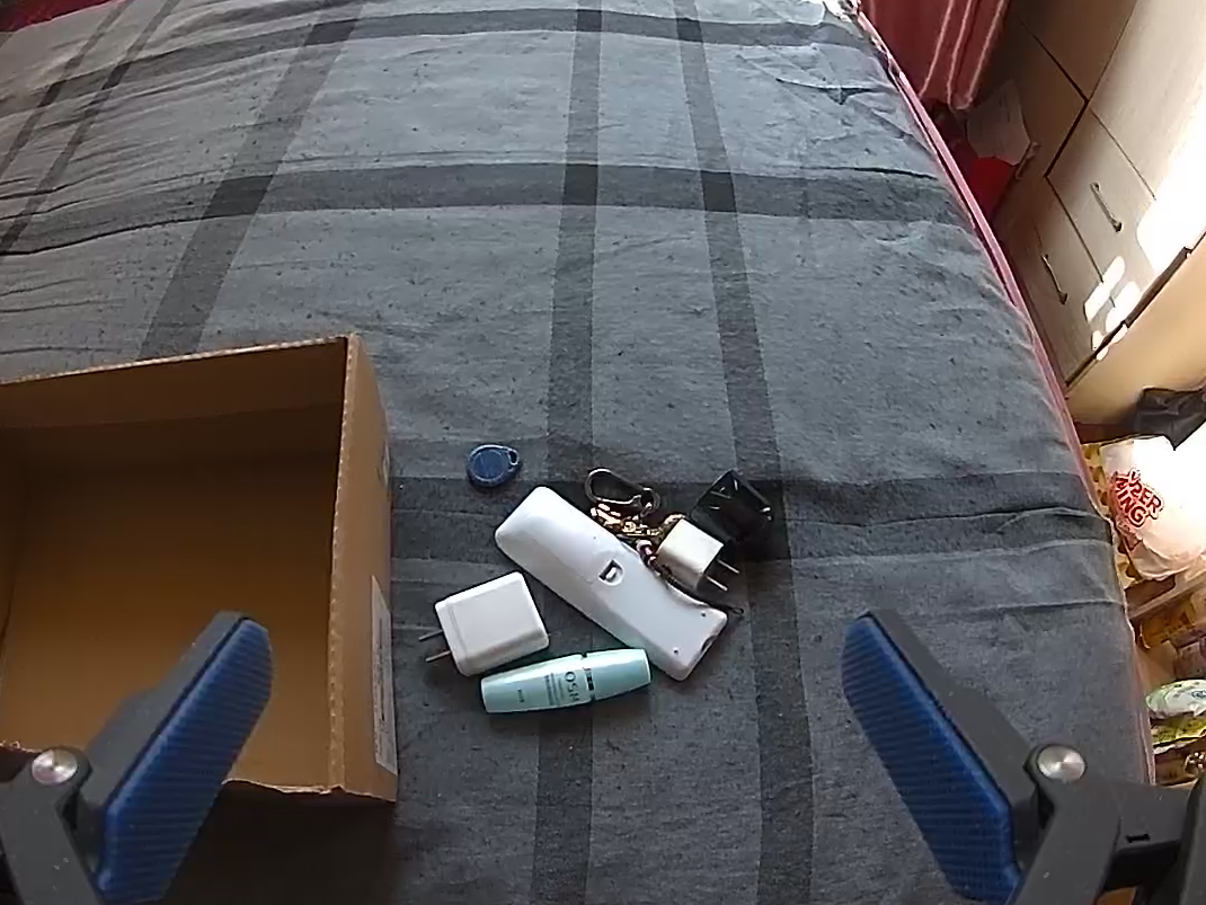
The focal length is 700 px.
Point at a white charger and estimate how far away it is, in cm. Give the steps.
Position in the image: (490, 623)
Edges: (446, 642), (536, 606)
Size in pixels = √((536 - 446)² + (642 - 606)²) = 97 px
Actual size ≈ 5.1 cm
Depth = focal length · actual size / size in pixels = 700 · 5.1 / 97 = 36.8 cm
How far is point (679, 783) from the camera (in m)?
0.32
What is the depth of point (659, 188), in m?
0.56
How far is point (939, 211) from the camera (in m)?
0.54
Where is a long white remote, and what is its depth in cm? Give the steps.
Position in the image: (577, 558)
Edges: (512, 512), (705, 651)
Size in pixels = √((705 - 512)² + (651 - 512)²) = 238 px
Actual size ≈ 13.4 cm
Depth = focal length · actual size / size in pixels = 700 · 13.4 / 238 = 39.4 cm
